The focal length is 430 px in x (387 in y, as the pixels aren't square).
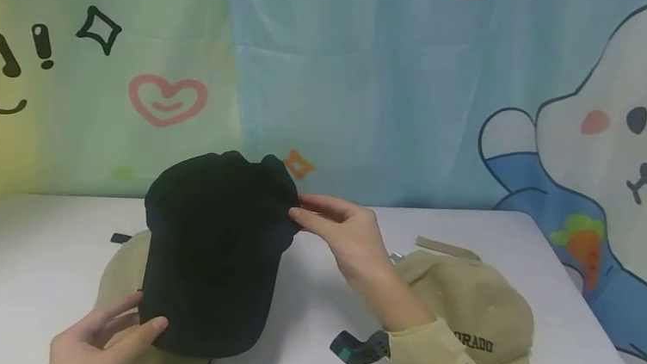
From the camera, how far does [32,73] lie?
582mm

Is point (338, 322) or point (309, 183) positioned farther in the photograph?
point (309, 183)

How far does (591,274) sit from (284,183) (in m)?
0.546

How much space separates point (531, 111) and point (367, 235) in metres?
0.374

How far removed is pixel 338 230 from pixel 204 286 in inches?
6.41

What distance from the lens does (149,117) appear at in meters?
0.655

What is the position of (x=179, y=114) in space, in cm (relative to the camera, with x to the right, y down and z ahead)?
(-23.4, -12.2, 66.8)

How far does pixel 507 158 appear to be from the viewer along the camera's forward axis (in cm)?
76.1

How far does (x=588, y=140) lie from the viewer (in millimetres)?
648

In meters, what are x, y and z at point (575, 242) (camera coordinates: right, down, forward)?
(0.417, 0.110, 0.769)

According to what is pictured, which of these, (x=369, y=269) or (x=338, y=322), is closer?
(x=369, y=269)

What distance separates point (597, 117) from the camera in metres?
0.634

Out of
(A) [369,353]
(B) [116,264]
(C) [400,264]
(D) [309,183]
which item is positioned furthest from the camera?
(D) [309,183]

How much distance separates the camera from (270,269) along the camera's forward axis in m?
0.496

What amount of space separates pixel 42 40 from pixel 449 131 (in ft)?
2.043

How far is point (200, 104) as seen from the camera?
26.22 inches

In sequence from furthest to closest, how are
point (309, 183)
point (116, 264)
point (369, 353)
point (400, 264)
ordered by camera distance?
point (309, 183), point (400, 264), point (116, 264), point (369, 353)

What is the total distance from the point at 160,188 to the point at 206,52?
0.249 meters

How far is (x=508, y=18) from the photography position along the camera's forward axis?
22.83 inches

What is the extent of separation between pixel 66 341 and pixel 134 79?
423mm

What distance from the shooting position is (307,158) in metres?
0.716

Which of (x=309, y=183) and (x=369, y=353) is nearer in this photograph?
(x=369, y=353)

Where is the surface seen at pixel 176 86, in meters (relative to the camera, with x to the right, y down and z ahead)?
(-0.227, -0.165, 0.631)
